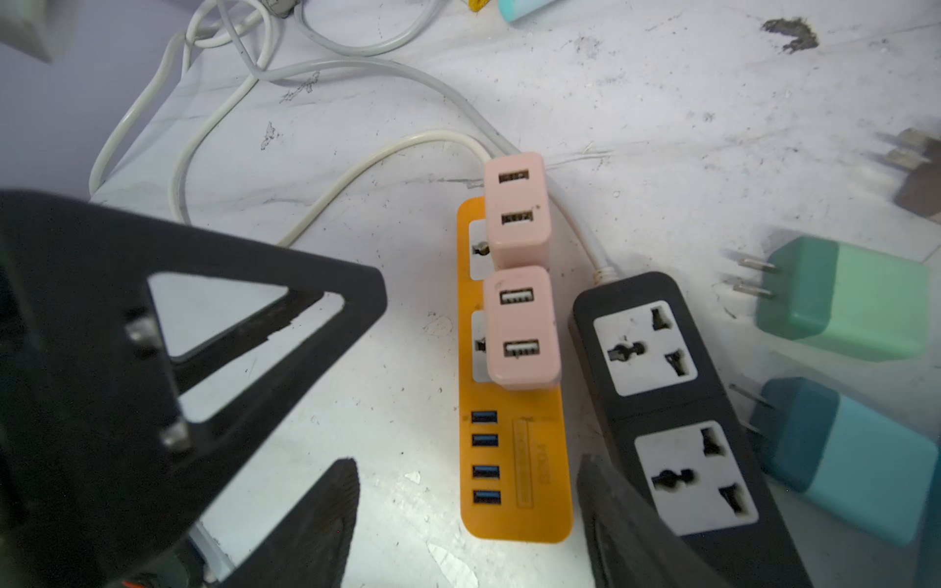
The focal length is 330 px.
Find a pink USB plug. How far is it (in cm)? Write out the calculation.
Position in the image: (514, 174)
Edges: (486, 213), (549, 209)
Apparent size = sqrt((549 - 486)^2 + (213 - 209)^2) = 63 px
True size: about 2.5 cm
Distance from the camera = focal length * true size / apparent size = 330 * 2.5 / 63 = 13.1 cm
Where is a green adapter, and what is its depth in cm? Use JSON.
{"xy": [844, 297], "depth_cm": 13.9}
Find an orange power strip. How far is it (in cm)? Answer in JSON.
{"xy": [517, 507], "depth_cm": 14.3}
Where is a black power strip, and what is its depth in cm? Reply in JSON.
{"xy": [674, 435], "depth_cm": 13.6}
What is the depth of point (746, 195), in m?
0.186
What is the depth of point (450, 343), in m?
0.203
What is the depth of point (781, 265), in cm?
15.9
